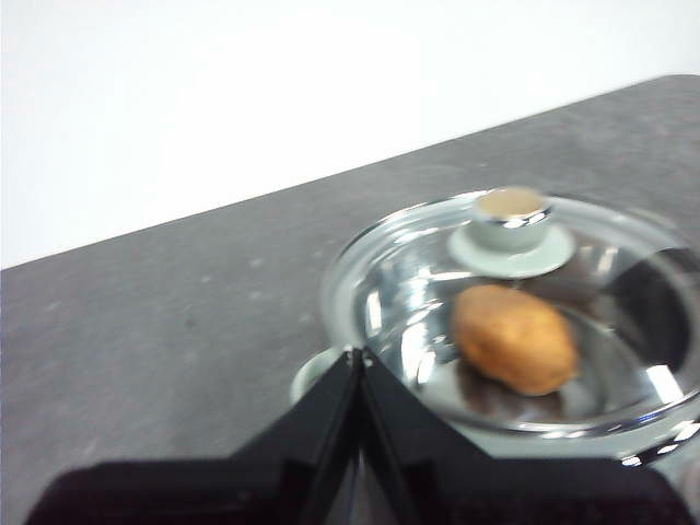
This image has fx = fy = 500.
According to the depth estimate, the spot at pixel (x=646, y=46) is 99.6cm from the camera.
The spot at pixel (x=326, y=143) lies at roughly 81.2cm from the camera.
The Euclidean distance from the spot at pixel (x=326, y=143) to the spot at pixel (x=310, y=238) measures 22.1cm.
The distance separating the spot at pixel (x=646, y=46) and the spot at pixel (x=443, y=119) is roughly 47.4cm.
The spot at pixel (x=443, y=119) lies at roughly 88.5cm from the camera.
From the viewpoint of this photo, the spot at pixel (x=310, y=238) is 66.4cm away.
